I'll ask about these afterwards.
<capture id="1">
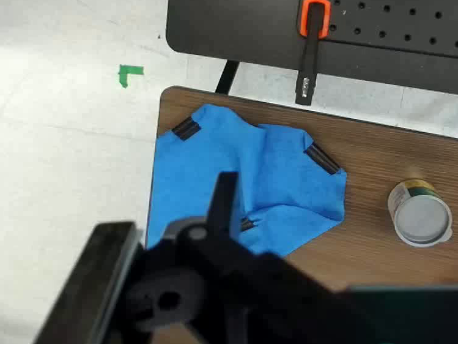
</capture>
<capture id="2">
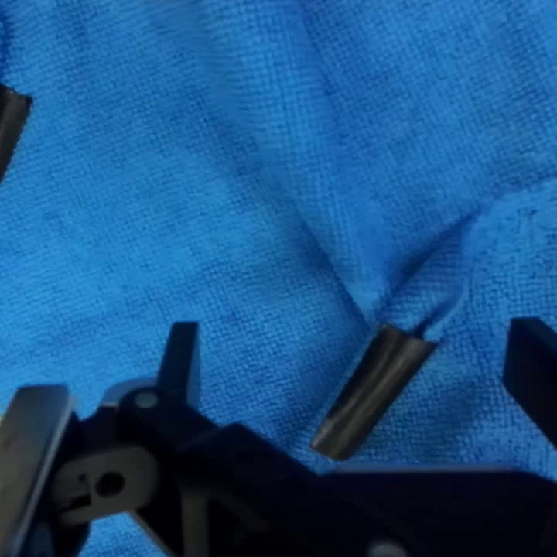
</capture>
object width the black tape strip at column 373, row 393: 0.015 m.
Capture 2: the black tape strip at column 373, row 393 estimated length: 0.051 m.
